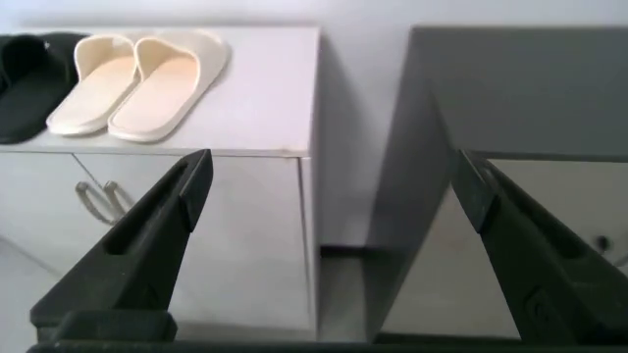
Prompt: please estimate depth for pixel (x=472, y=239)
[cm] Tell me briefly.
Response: Relative to the camera, pixel (x=472, y=239) sits at a depth of 40.5 centimeters.

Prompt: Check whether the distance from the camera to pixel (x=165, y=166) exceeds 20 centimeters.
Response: Yes

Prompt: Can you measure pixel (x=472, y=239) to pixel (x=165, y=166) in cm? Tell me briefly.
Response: The real-world distance between pixel (x=472, y=239) and pixel (x=165, y=166) is approximately 37.8 centimeters.

